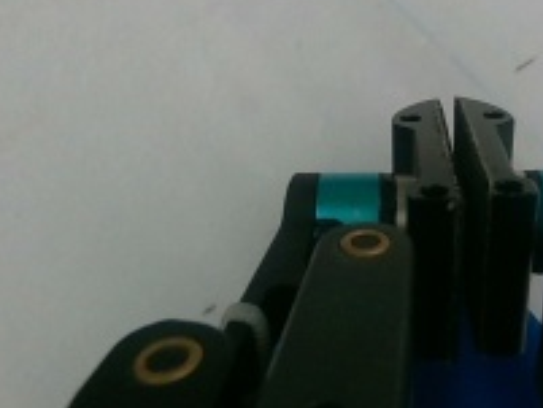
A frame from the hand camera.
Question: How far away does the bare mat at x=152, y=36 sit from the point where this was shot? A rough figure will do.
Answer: Approximately 0.15 metres

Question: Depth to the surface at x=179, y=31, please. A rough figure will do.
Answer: Approximately 0.15 metres

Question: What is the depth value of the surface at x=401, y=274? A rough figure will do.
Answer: Approximately 0.07 metres

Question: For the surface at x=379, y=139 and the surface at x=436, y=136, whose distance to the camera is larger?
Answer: The surface at x=379, y=139

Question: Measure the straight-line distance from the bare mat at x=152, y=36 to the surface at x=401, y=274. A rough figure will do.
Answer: Approximately 0.11 metres

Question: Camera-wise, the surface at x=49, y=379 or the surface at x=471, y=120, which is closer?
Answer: The surface at x=471, y=120

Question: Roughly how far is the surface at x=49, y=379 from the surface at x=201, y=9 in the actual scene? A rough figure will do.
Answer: Approximately 0.09 metres

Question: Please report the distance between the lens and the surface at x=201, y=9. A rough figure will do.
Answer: Approximately 0.15 metres

